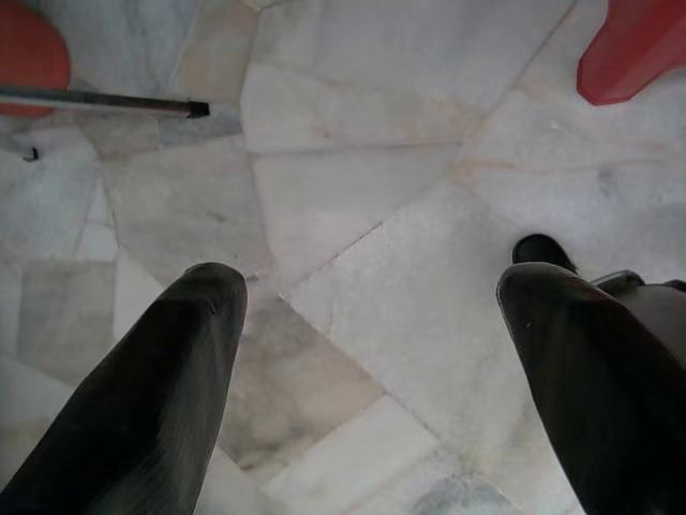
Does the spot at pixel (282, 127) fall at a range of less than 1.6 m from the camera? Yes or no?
Yes.
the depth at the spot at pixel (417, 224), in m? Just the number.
0.643
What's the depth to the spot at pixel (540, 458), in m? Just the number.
0.618
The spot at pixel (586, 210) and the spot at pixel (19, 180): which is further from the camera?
spot at pixel (19, 180)
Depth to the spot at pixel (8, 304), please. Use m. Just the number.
0.934
